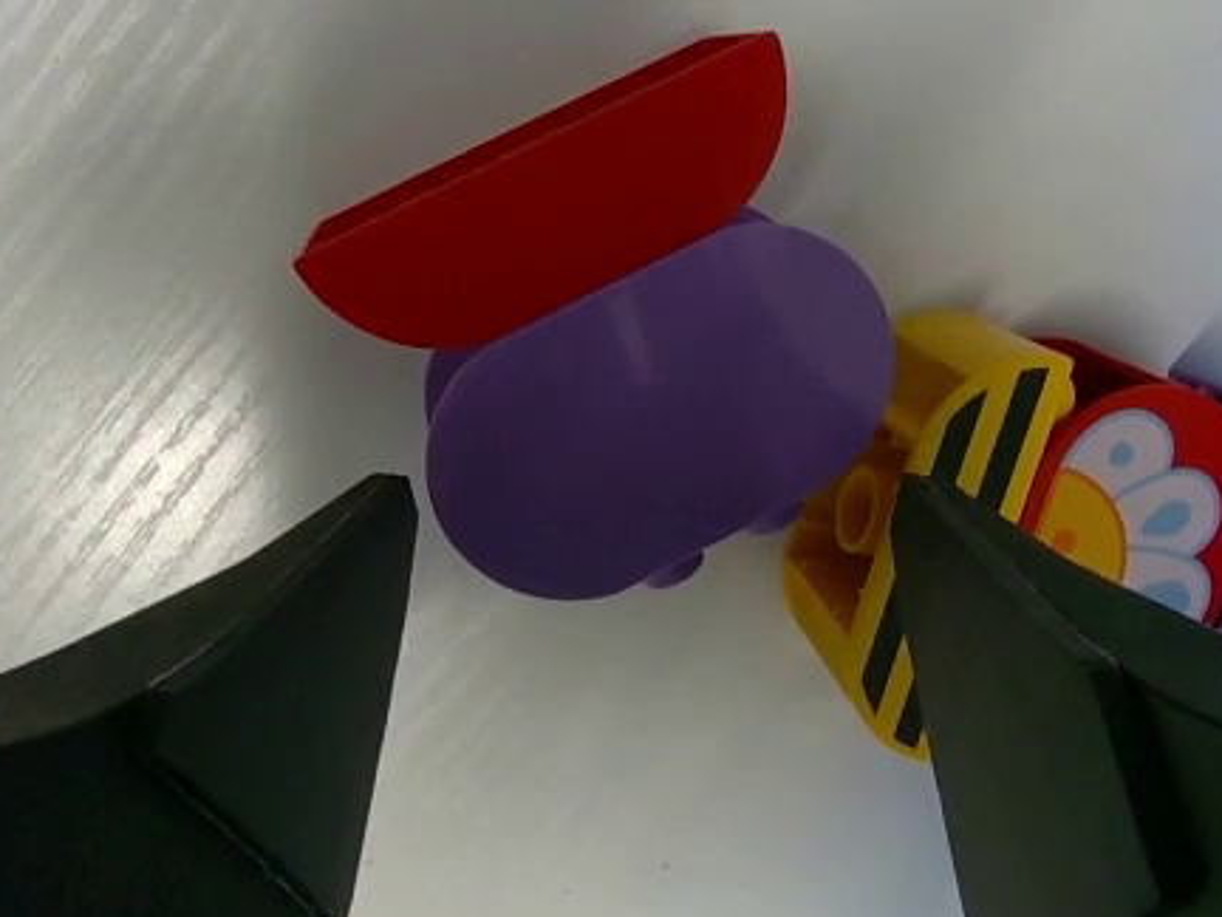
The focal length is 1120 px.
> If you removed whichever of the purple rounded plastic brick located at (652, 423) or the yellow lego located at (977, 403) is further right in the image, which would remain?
The purple rounded plastic brick
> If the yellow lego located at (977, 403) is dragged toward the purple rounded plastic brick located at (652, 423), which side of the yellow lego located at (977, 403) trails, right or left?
Right
